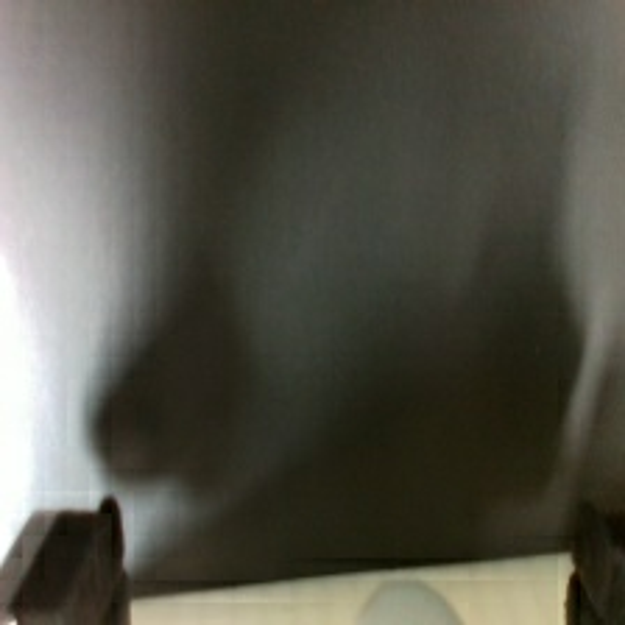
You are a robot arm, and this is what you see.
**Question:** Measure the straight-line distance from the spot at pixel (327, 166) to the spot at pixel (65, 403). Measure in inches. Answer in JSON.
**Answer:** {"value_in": 2}

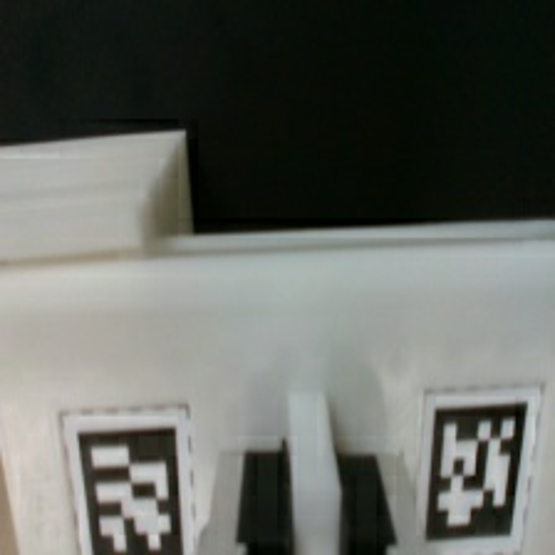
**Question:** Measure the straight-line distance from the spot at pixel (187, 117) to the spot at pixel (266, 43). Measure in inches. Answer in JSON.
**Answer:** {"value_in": 1}

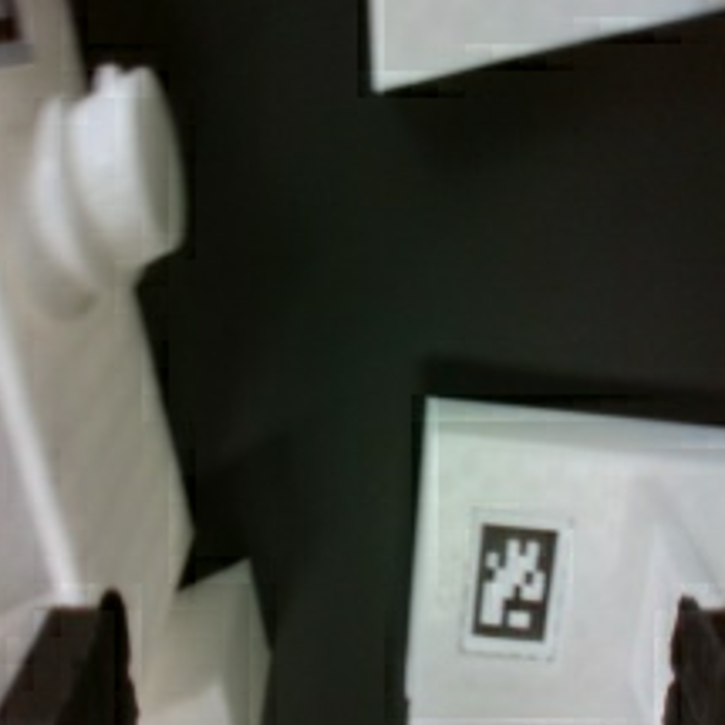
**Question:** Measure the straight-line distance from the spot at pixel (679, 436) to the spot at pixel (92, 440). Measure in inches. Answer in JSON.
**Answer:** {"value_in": 6}

